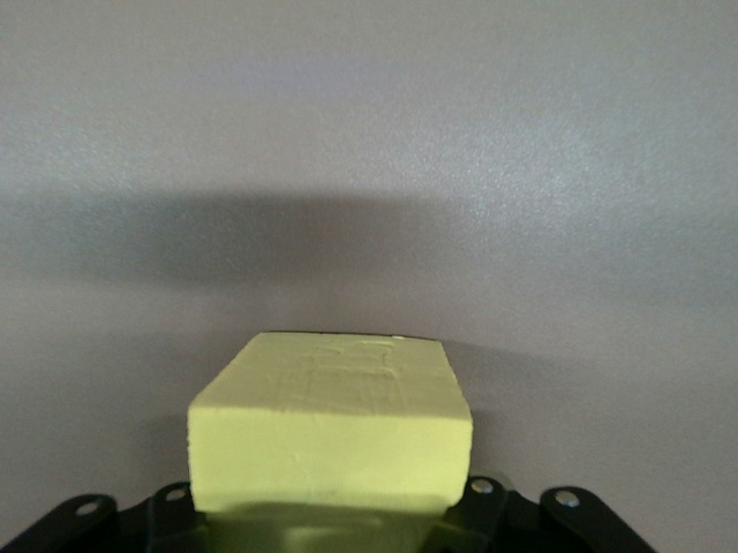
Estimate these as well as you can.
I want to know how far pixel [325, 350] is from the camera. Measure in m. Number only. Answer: 0.136
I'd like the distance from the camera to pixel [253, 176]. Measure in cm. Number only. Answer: 14.5
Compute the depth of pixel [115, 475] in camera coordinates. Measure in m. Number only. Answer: 0.164
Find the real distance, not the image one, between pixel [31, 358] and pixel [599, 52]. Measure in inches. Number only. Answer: 8.5
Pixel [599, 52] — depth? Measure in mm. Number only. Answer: 136
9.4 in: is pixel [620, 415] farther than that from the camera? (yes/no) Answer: No
